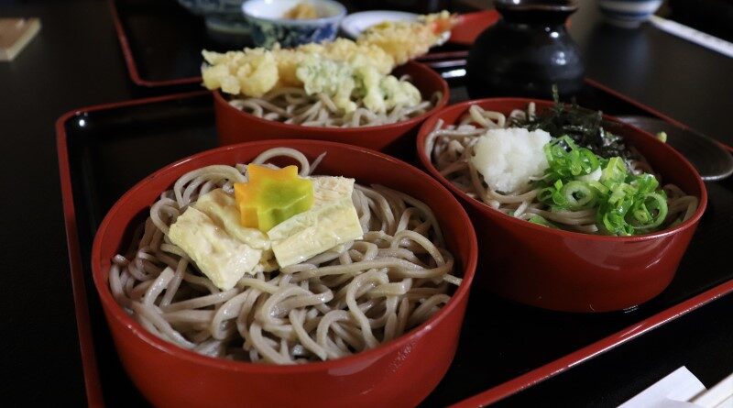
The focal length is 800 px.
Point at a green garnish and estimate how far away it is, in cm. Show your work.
Position in the image: (603, 192)
Opposite edges: (548, 167), (665, 216)
Apparent size = sqrt((665 - 548)^2 + (216 - 167)^2) = 127 px
True size: about 5.4 cm
Depth = focal length * true size / apparent size = 800 * 5.4 / 127 = 34.0 cm
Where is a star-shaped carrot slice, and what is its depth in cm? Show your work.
Position in the image: (272, 196)
Opposite edges: (237, 205), (312, 184)
Apparent size = sqrt((312 - 237)^2 + (205 - 184)^2) = 78 px
True size: about 2.9 cm
Depth = focal length * true size / apparent size = 800 * 2.9 / 78 = 29.7 cm
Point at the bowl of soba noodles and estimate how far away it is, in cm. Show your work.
Position in the image: (565, 200)
Opposite edges: (420, 131), (681, 258)
Apparent size = sqrt((681 - 420)^2 + (258 - 131)^2) = 290 px
True size: about 12.4 cm
Depth = focal length * true size / apparent size = 800 * 12.4 / 290 = 34.2 cm
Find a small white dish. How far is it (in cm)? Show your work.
Position in the image: (377, 17)
Opposite edges: (341, 20), (450, 32)
Apparent size = sqrt((450 - 341)^2 + (32 - 20)^2) = 110 px
True size: about 8.3 cm
Depth = focal length * true size / apparent size = 800 * 8.3 / 110 = 60.4 cm
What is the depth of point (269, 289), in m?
0.286
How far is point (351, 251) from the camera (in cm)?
31.0
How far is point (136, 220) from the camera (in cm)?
31.8
